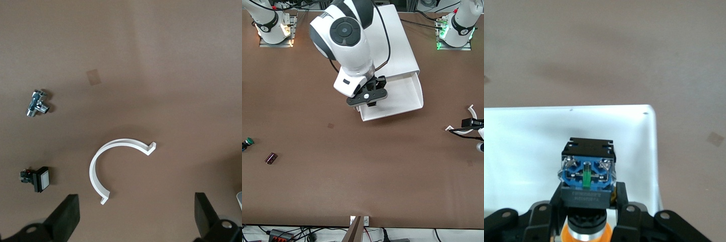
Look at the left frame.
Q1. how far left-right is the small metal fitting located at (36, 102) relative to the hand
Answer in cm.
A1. 22.5 cm left.

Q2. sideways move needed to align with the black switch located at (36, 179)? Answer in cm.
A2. 24.8 cm left.

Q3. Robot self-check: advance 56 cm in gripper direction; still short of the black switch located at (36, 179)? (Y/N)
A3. N.

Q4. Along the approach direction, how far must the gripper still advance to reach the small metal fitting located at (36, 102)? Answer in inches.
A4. 9.7 in.

